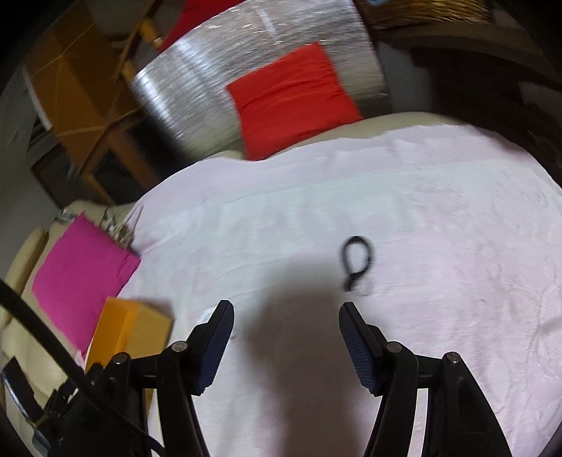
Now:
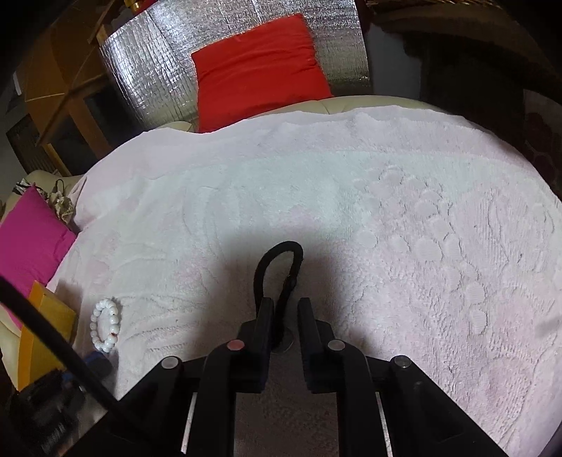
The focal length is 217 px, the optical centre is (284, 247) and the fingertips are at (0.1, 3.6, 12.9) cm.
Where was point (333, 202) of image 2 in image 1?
[393, 209]
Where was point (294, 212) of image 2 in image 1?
[372, 219]
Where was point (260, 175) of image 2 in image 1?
[334, 194]
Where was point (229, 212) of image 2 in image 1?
[322, 223]
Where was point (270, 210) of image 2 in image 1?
[355, 219]
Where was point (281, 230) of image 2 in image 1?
[366, 231]
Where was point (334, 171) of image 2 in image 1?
[387, 187]
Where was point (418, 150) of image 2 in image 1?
[442, 164]
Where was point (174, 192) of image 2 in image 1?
[259, 211]
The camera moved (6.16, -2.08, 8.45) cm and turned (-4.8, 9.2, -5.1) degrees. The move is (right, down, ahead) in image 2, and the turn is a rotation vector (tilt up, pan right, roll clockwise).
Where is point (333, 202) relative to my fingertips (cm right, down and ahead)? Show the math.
Match in image 1: (393, 209)
Lens distortion: too large to triangulate
Depth by eye: about 17.5 cm
Right of the camera: about 4.1 cm
Down from the camera: about -3.8 cm
Offset = (right, down, depth) - fingertips = (4.1, -3.8, 17.5) - (0.1, 3.6, 12.9) = (4.0, -7.4, 4.6) cm
Between the fingers? no
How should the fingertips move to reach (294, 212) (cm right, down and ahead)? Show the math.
Match in image 1: (372, 219)
Lens distortion: too large to triangulate
Depth by eye: about 17.9 cm
Right of the camera = (x - centre x) * depth / focal length = (294 - 284) * 17.9 / 217 = 0.8 cm
Down from the camera = (y - centre y) * depth / focal length = (212 - 247) * 17.9 / 217 = -2.9 cm
Offset = (right, down, depth) - fingertips = (0.8, -2.9, 17.9) - (0.1, 3.6, 12.9) = (0.7, -6.5, 5.0) cm
Between the fingers? no
